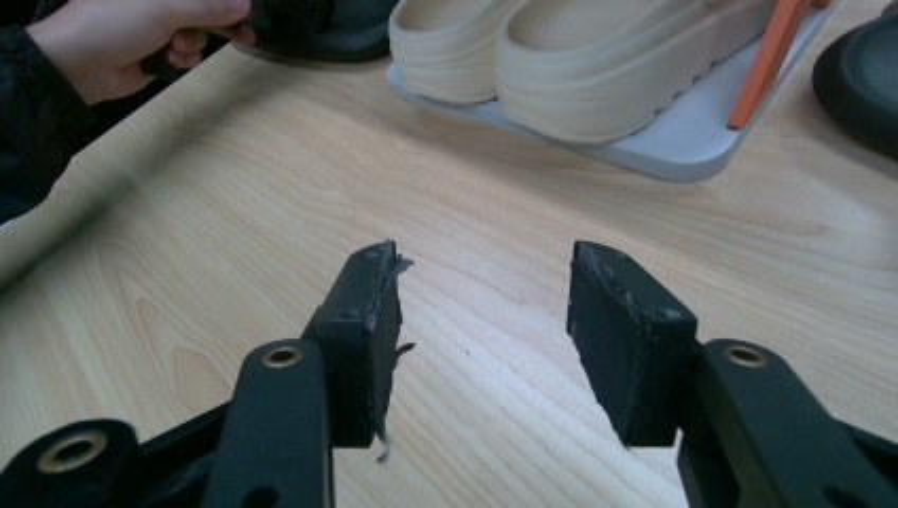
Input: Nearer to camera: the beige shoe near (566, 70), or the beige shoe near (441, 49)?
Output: the beige shoe near (566, 70)
